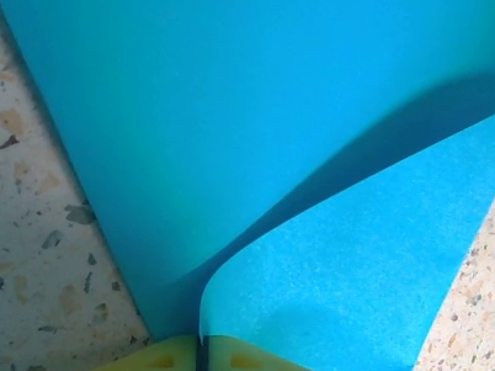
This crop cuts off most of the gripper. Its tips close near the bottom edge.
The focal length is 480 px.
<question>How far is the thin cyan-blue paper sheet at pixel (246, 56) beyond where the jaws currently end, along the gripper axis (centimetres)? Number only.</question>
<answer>2</answer>
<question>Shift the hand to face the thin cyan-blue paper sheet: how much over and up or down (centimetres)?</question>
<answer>right by 1, up by 5</answer>
